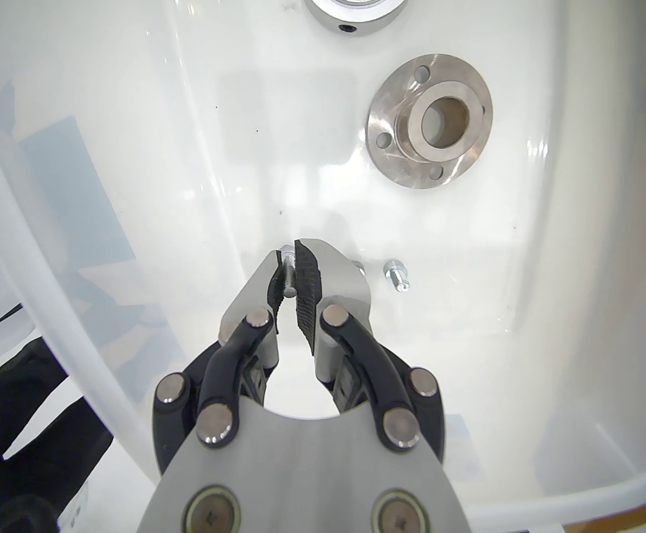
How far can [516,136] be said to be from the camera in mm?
116

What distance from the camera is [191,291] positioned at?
0.548 ft

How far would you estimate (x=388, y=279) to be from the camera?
0.486ft

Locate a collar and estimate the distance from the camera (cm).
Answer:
(354, 9), 8.8 cm

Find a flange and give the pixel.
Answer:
(428, 128)

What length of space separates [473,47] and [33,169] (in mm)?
262

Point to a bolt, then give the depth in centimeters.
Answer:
(286, 274), 12.3 centimeters

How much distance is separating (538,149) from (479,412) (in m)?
0.199

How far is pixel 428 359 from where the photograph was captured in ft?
0.597

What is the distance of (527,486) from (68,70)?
51.4 centimetres

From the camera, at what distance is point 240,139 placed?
0.404 feet

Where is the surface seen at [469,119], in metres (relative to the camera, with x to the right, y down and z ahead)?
(0.056, -0.057, 0.094)

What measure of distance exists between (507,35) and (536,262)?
0.116m

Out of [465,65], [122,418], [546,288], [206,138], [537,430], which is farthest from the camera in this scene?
[537,430]

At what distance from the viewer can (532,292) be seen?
0.151 m

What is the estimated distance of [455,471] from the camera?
0.808 feet

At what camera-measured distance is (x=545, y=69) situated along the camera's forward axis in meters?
0.102

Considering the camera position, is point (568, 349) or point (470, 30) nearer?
point (470, 30)

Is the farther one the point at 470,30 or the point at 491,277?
the point at 491,277

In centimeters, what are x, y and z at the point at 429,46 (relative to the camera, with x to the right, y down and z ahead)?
(4.6, -9.6, 10.2)
